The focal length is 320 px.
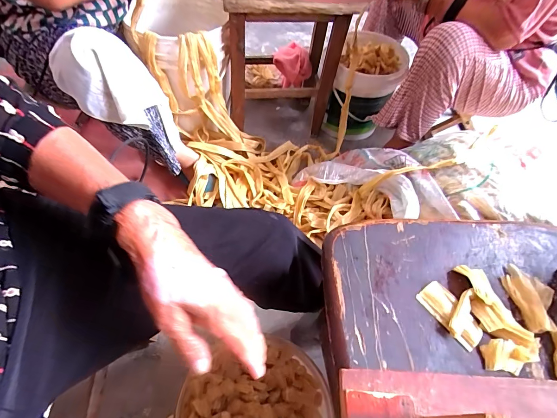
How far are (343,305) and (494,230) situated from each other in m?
0.254

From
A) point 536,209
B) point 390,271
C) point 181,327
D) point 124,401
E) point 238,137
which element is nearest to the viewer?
point 181,327

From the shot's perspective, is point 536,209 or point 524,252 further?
point 536,209

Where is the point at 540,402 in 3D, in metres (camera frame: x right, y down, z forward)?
(0.254, 0.188, 0.331)

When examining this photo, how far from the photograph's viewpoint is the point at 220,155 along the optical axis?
37.90 inches

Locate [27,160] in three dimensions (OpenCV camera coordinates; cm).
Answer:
(-22.5, -4.3, 27.5)

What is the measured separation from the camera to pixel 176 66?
80.2 cm

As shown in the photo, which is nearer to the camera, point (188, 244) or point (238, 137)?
point (188, 244)

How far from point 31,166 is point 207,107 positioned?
678mm

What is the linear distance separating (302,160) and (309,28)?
0.767 meters

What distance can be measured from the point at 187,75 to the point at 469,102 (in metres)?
0.753

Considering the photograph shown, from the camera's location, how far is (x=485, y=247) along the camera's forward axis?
44.8 cm

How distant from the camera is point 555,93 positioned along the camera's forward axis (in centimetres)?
91.7

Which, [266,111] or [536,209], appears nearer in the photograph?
[536,209]

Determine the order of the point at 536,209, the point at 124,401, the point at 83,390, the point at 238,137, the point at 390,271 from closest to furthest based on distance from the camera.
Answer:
the point at 390,271 < the point at 83,390 < the point at 124,401 < the point at 536,209 < the point at 238,137

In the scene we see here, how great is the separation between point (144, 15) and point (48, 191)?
3.058 feet

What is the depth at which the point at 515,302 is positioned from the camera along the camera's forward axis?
15.93 inches

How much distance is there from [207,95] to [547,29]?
86.4cm

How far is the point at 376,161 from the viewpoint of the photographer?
2.982ft

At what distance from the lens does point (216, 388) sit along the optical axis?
1.605 ft

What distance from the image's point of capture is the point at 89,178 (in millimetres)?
268

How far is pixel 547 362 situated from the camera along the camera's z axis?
1.227 feet

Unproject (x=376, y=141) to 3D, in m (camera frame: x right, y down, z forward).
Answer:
(0.333, -0.234, 1.148)
